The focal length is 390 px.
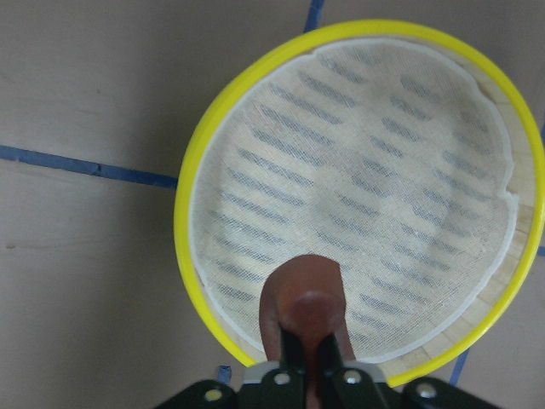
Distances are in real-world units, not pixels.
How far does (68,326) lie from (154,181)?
0.474 ft

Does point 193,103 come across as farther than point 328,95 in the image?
Yes

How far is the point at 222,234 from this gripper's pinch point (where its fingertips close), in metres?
0.101

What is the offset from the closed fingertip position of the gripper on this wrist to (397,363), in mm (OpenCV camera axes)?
(69, 47, 103)

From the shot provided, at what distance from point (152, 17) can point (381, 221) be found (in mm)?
216

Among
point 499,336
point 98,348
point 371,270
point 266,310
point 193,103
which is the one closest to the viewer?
point 266,310

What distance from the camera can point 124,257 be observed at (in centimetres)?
32.5

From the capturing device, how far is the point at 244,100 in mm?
221

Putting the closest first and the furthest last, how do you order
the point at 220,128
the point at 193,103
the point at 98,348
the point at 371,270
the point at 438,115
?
the point at 220,128, the point at 438,115, the point at 371,270, the point at 193,103, the point at 98,348

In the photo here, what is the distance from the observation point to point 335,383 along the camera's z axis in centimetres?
11.2

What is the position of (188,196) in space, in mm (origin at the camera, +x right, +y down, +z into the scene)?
(-44, -5, 200)

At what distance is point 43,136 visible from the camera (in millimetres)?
292

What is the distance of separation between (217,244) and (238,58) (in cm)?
14.9

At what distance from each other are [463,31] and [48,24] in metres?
0.321

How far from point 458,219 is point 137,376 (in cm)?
29.8

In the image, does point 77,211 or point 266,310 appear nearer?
point 266,310

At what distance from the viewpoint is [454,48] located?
20.9 centimetres

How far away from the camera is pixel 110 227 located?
0.317 meters

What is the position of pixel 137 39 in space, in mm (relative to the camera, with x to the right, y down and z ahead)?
(-100, -121, 287)

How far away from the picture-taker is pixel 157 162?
1.020ft

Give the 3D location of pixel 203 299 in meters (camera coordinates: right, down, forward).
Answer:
(-0.038, 0.050, 0.211)

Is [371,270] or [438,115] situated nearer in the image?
[438,115]

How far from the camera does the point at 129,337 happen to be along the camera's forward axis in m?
0.343

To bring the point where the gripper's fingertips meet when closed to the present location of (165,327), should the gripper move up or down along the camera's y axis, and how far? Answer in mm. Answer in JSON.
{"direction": "down", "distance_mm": 49}

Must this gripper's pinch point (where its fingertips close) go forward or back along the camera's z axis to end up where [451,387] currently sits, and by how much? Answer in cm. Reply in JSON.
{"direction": "back", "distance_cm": 5.2}

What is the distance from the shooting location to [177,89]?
0.985 ft

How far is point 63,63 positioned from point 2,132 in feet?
0.222
